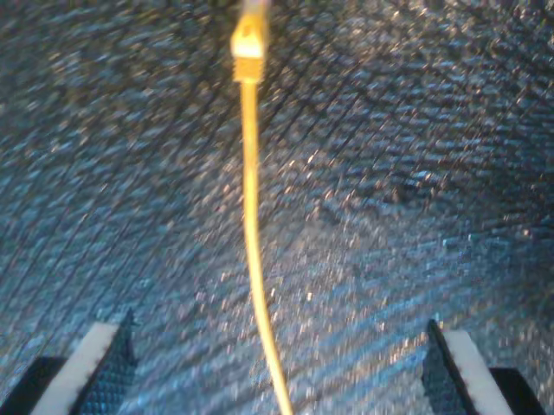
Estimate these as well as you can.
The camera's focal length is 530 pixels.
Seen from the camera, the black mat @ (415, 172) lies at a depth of 248 mm.
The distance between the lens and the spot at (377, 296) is 279 mm.
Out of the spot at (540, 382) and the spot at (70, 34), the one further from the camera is the spot at (540, 382).
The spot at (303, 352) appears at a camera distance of 290 mm.
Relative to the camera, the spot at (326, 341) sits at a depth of 289 mm.
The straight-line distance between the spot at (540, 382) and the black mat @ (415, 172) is 169 mm.
